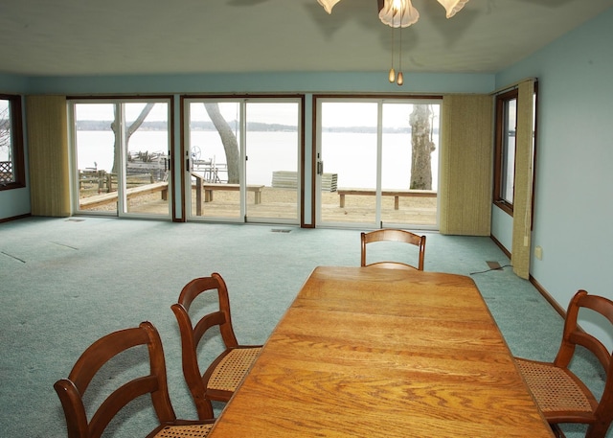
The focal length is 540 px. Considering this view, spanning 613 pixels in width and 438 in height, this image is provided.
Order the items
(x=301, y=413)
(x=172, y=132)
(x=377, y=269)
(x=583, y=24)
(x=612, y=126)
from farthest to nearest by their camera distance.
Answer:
(x=172, y=132) > (x=583, y=24) > (x=612, y=126) > (x=377, y=269) > (x=301, y=413)

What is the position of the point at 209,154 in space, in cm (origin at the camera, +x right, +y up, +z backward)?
(-154, 101, -852)

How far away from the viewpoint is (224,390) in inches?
79.4

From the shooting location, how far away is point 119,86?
841 cm

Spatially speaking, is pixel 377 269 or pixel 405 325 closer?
pixel 405 325

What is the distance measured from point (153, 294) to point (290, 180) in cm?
398

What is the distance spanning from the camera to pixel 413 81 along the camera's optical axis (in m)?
7.59

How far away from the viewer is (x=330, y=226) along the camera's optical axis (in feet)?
26.6

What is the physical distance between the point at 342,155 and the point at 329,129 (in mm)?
445

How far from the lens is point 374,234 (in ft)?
10.3

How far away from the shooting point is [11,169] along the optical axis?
8.58m

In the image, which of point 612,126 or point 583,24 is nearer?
point 612,126

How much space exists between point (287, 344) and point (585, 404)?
1.11 m

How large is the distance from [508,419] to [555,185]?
12.5 feet

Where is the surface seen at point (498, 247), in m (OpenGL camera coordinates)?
(2.41, -0.36, -6.77)

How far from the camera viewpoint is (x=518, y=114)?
5.54 meters

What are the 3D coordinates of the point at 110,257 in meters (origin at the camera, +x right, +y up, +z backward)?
(-2.19, -0.43, -6.02)

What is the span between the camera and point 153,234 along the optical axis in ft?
24.3

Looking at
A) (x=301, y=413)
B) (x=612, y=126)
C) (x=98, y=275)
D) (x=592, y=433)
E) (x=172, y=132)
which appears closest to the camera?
(x=301, y=413)

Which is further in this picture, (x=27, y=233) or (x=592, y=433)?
(x=27, y=233)

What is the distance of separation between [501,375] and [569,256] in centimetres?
310

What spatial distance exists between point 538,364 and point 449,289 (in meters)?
0.47

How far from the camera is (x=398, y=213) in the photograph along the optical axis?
8992 mm
